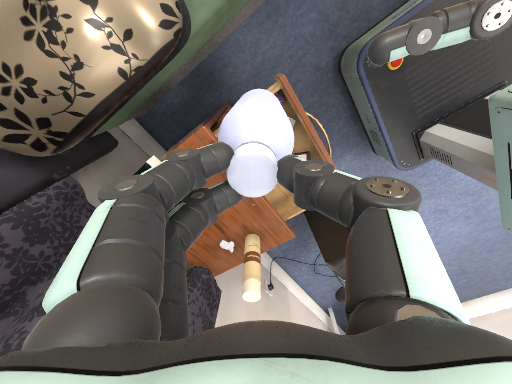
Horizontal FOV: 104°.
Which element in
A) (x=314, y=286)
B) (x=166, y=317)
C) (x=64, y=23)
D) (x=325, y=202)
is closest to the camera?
(x=166, y=317)

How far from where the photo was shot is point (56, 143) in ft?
1.370

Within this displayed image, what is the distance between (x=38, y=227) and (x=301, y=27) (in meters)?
1.057

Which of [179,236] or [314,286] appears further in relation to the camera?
[314,286]

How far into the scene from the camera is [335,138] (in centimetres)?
105.0

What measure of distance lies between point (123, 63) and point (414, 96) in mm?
877

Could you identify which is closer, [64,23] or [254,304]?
[64,23]

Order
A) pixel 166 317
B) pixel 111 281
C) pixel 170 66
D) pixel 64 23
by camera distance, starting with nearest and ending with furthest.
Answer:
pixel 111 281 < pixel 166 317 < pixel 64 23 < pixel 170 66

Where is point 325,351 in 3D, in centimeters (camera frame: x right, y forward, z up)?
(1.0, 2.9, -2.3)

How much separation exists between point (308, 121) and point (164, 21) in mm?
350

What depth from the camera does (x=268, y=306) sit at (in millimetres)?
1185

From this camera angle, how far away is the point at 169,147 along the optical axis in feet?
3.534

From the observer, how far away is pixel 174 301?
0.078 meters

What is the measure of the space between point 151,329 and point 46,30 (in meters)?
0.481

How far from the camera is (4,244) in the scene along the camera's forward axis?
37.1 centimetres

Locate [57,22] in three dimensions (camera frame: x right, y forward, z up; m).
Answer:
(-0.299, 0.304, 0.255)

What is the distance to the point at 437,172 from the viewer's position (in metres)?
1.150

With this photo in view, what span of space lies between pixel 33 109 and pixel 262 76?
0.788 metres

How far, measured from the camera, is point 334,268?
591 millimetres

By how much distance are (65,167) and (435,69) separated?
1.163 m

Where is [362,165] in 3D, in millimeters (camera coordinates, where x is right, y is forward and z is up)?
(596, 1129, 148)

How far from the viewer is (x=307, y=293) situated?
5.757ft

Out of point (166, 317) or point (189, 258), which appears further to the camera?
point (189, 258)
